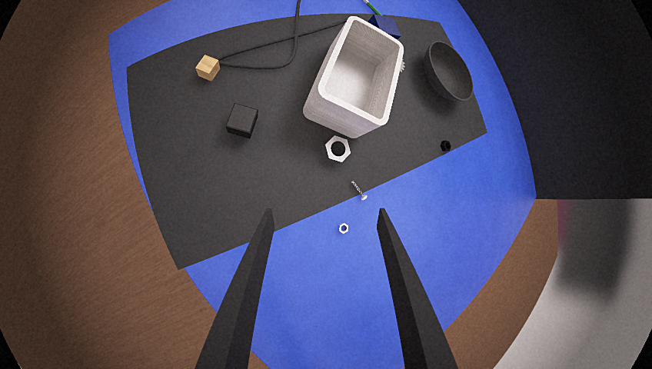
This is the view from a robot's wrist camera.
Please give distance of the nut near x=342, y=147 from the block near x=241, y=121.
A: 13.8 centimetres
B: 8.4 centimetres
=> A
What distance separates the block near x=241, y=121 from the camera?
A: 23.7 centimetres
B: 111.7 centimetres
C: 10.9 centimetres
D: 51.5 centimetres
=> A
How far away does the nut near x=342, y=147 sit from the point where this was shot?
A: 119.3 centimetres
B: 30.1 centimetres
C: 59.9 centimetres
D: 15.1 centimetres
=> B
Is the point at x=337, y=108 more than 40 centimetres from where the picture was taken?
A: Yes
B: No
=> B
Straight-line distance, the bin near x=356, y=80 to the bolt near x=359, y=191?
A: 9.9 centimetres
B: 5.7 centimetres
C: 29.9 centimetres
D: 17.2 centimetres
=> D
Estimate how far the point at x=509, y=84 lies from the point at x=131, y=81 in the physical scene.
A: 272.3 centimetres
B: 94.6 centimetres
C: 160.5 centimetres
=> B
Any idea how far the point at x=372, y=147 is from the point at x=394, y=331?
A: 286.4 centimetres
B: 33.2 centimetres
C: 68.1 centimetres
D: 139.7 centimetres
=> B
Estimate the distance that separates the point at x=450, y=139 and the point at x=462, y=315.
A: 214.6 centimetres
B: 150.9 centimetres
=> A
